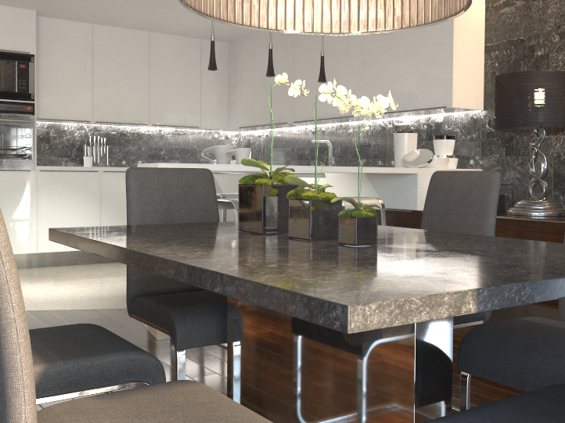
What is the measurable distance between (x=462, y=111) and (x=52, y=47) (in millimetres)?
4242

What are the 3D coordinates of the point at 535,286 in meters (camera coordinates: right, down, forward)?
(0.44, 0.13, 1.18)

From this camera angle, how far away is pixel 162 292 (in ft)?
9.08

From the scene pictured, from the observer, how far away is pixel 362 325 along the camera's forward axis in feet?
3.19

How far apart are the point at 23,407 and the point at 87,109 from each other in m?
6.75

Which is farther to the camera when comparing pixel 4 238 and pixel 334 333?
pixel 334 333

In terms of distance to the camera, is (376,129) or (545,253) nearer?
(545,253)

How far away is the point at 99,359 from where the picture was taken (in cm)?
175

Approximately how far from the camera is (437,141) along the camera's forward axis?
17.9 feet

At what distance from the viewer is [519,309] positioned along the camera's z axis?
4282 mm

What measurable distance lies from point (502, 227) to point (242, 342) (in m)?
2.66

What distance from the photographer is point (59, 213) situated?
7048 millimetres

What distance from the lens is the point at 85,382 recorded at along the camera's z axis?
1735 mm

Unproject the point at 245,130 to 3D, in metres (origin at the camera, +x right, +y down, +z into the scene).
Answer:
(-0.44, -0.97, 8.28)

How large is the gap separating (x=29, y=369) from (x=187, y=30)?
6.99m

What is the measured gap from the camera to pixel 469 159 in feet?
17.9

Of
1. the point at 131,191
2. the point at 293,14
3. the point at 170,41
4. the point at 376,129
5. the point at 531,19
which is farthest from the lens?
the point at 170,41

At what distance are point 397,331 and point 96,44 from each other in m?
6.57

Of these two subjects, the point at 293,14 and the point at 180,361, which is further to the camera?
the point at 180,361

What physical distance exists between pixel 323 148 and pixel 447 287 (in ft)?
20.1

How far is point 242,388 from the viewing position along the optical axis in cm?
220

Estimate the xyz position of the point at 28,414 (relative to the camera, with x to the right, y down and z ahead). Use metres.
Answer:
(-0.35, 0.28, 0.99)

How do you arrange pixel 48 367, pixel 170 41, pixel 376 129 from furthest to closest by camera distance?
pixel 170 41 > pixel 376 129 > pixel 48 367
